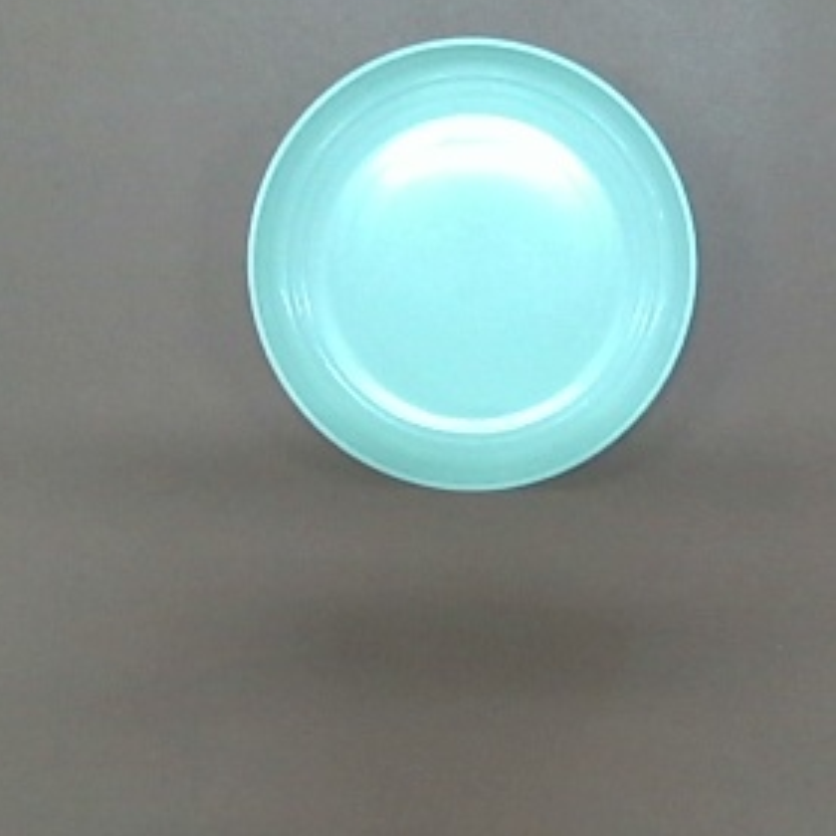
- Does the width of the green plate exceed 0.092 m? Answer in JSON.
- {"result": true}
